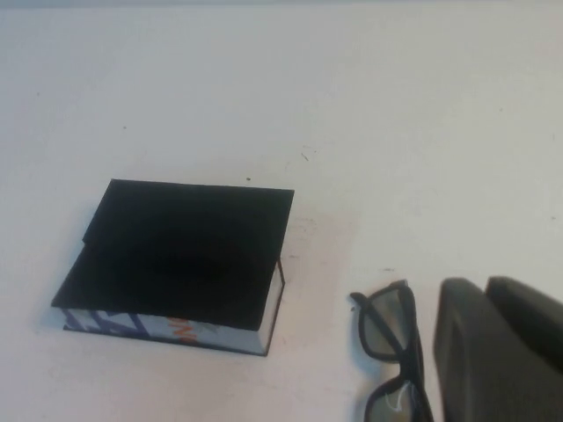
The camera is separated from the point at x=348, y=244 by 44.5 cm.
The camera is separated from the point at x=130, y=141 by 58.4 cm.
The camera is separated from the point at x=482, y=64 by 57.9 cm.
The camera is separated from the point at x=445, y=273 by 41.2 cm.
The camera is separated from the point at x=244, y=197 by 44.1 cm.
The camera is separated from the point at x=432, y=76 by 57.8 cm.
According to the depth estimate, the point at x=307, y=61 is 63.7 cm from the camera.
